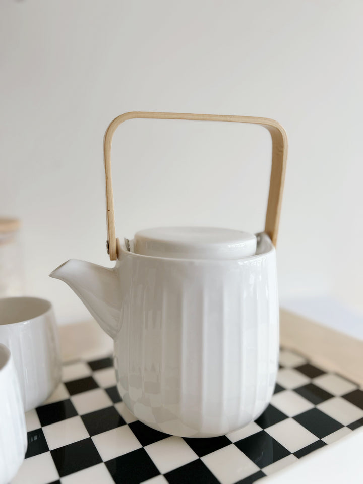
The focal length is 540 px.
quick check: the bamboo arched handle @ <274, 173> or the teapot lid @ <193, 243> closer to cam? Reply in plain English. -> Of the teapot lid @ <193, 243> and the bamboo arched handle @ <274, 173>, the one nearer the lens is the teapot lid.
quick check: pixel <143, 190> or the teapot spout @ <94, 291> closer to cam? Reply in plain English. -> Of the teapot spout @ <94, 291> and pixel <143, 190>, the one nearer the lens is the teapot spout @ <94, 291>.
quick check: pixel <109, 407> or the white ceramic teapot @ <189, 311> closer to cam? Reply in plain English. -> Of the white ceramic teapot @ <189, 311> and pixel <109, 407>, the one nearer the lens is the white ceramic teapot @ <189, 311>.
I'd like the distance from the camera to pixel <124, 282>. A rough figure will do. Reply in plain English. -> From where the picture was taken, pixel <124, 282> is about 37cm away.
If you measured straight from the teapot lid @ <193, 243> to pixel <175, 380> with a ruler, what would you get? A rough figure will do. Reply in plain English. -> The direct distance between the teapot lid @ <193, 243> and pixel <175, 380> works out to 9cm.
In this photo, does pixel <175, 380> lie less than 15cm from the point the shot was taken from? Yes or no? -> No
